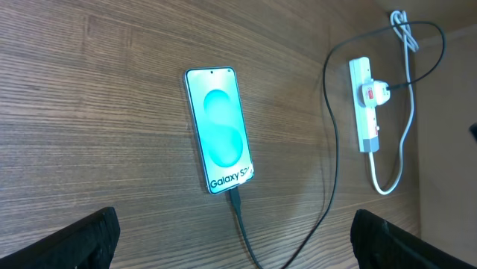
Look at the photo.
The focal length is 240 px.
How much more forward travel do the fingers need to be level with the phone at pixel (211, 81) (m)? ~0.211 m.
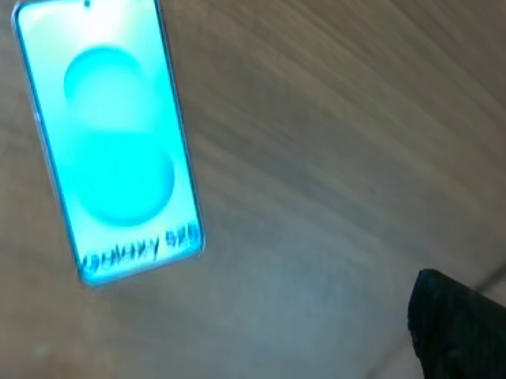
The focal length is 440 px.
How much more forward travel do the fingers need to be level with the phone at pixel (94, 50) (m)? ~0.142 m.
